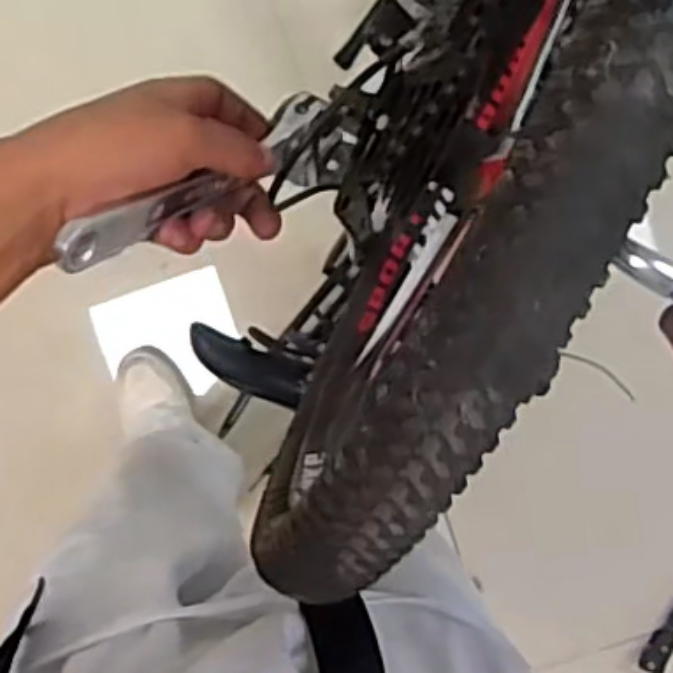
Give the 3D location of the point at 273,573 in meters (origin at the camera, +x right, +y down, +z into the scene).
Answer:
(-0.030, 0.112, 0.470)

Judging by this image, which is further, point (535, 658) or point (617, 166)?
point (535, 658)

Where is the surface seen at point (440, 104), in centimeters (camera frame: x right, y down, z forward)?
(5.2, -11.6, 50.2)

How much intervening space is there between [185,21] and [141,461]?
0.78m

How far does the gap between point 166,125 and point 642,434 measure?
1257mm

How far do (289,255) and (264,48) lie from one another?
343 mm

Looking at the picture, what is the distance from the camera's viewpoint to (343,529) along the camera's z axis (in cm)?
37.7

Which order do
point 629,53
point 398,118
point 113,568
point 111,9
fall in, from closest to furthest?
point 629,53 < point 398,118 < point 113,568 < point 111,9

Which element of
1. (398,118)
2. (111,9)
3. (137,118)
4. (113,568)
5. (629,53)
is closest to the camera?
(629,53)

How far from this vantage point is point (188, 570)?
0.62m

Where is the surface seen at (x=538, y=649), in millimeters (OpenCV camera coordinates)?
(320, 495, 1555)

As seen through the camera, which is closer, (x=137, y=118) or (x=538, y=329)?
(x=538, y=329)

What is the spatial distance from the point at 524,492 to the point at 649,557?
0.22 meters

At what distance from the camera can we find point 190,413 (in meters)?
1.40

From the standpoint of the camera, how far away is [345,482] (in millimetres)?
367

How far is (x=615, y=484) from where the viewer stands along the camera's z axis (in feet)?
5.06

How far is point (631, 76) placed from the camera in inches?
11.75

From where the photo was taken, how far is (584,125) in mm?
299

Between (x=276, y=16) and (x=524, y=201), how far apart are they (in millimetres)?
1211

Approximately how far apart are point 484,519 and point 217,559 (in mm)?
1049

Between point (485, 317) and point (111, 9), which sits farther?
point (111, 9)

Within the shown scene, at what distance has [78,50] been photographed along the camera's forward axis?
57.32 inches

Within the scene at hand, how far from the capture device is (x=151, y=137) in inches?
16.24
